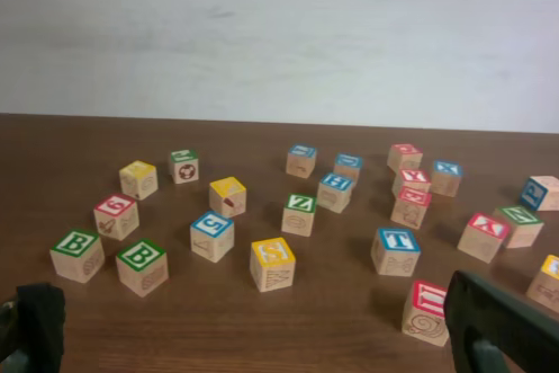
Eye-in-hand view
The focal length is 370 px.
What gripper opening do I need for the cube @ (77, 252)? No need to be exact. About 5 cm
